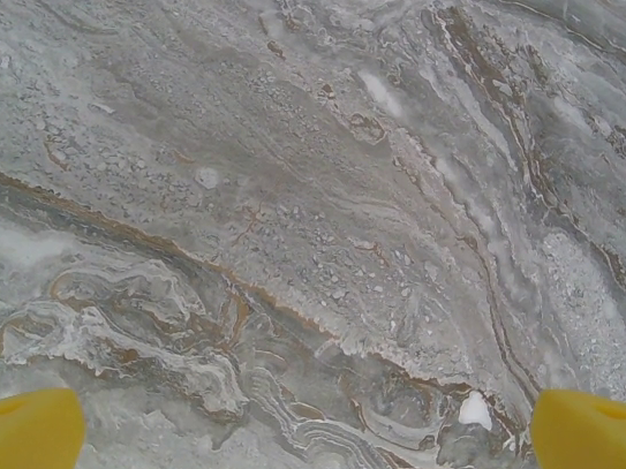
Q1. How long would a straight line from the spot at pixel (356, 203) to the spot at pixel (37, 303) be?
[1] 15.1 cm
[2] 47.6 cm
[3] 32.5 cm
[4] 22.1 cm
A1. 1

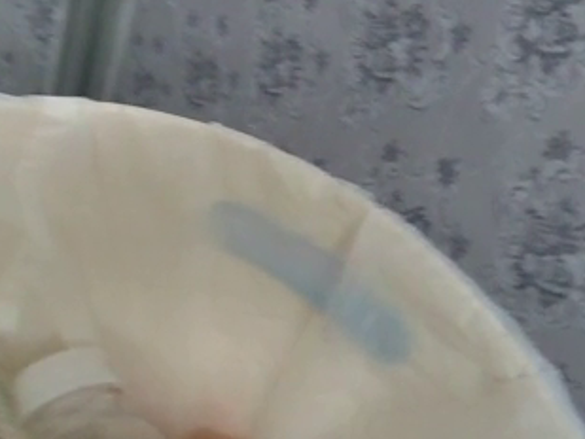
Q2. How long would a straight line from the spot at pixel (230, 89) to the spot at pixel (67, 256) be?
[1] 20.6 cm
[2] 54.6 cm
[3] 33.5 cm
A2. 1

